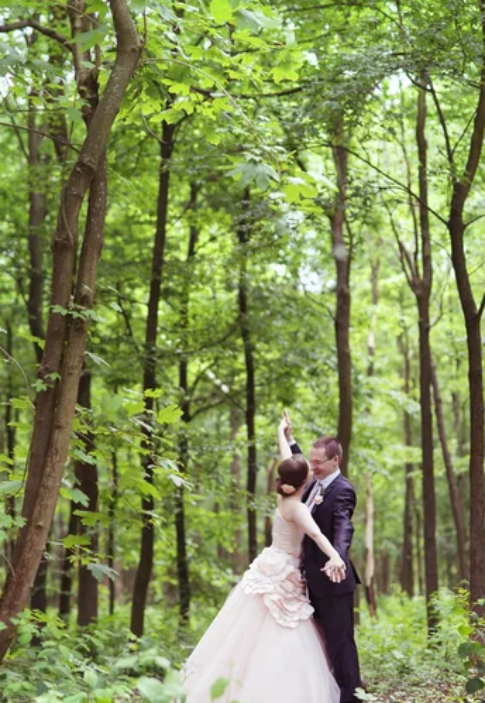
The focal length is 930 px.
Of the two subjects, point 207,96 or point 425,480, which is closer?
point 207,96

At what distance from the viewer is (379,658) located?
10402 mm

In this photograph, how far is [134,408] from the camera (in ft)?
16.9

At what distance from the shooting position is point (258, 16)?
449 cm

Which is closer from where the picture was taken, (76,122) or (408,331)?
(76,122)

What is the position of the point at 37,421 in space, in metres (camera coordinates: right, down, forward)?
(-1.14, 0.39, 5.14)

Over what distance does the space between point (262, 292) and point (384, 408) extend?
48.3ft

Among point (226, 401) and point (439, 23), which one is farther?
point (226, 401)

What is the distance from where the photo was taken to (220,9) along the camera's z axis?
455cm

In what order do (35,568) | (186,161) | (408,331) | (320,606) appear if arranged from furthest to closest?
(408,331) > (186,161) > (320,606) > (35,568)

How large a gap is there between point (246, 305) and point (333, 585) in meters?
8.21

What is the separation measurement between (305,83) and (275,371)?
7.27 m

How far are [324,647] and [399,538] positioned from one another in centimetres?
3360

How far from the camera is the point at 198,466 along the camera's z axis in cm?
1363

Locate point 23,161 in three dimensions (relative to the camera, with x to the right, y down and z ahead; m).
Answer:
(-4.46, -3.86, 18.95)

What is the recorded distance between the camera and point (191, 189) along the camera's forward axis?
1632 centimetres

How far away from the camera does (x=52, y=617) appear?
538cm

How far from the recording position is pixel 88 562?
5565 mm

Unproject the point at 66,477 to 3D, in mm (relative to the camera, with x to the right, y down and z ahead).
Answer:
(-1088, 782, 5733)

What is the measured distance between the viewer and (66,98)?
568cm

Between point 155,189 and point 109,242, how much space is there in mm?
1371

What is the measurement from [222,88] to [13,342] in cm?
1439

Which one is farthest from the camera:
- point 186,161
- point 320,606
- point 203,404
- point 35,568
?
point 203,404
